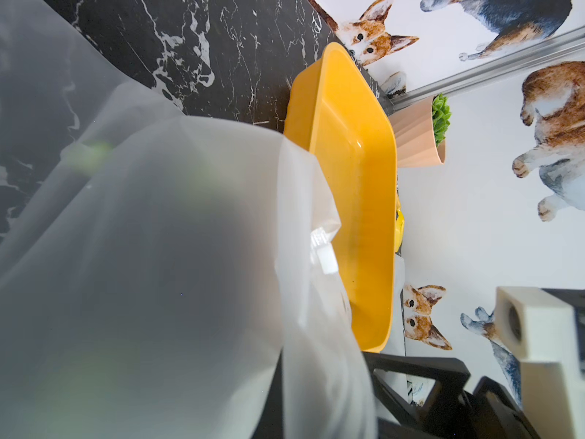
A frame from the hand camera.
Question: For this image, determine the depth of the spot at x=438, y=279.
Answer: About 62.2 cm.

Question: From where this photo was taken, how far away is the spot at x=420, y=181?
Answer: Looks like 65.6 cm.

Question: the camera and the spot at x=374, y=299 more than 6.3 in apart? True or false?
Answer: true

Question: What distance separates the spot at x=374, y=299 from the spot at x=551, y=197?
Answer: Somewhere around 45.6 cm.

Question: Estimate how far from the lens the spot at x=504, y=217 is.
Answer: I'd say 54.5 cm.

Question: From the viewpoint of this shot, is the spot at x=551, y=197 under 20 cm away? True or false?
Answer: false

